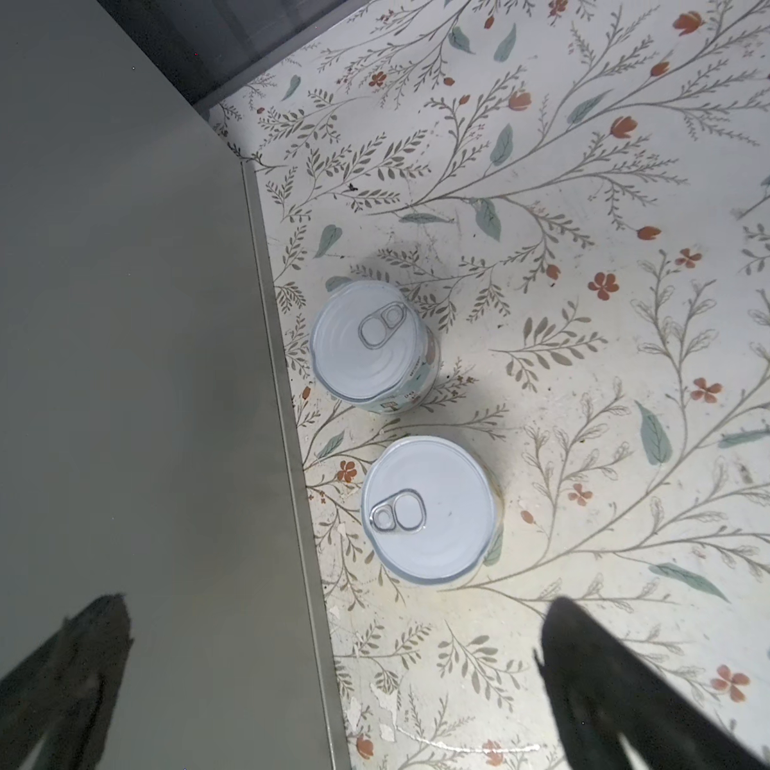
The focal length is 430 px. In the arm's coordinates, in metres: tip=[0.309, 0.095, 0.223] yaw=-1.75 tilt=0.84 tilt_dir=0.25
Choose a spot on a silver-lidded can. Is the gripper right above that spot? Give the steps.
Silver-lidded can: at (371, 341)
Going straight down, the gripper lands at: (451, 553)
Offset right in the image ≈ -0.040 m
Offset up in the image ≈ 0.117 m
Image right, in the arm's axes = (cos(yaw), sin(yaw)) = (cos(-1.75), sin(-1.75)) = (-0.178, -0.984)
Image up, in the arm's axes = (-sin(yaw), cos(yaw)) = (0.984, -0.178)
Move = offset right × image right + offset up × image up = -0.040 × (-0.178, -0.984) + 0.117 × (0.984, -0.178) = (0.122, 0.019) m
New position = tip + move = (0.309, 0.095) + (0.122, 0.019) = (0.431, 0.114) m
Distance to move = √(0.122² + 0.019²) = 0.123 m
Lined up (within 0.02 m)? 0.123 ≥ 0.02, so no
